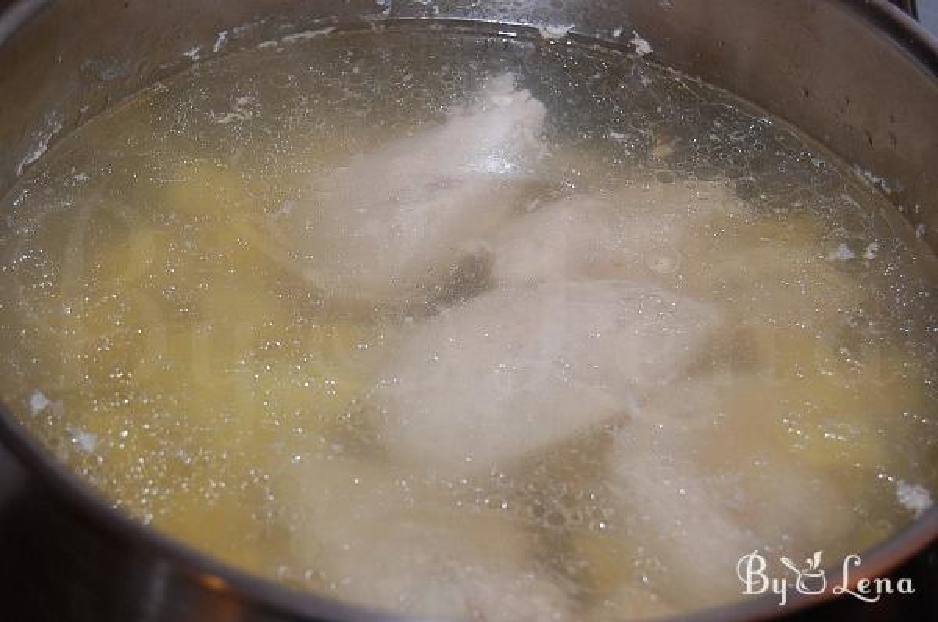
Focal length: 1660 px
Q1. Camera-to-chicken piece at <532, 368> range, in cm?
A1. 46.4 centimetres

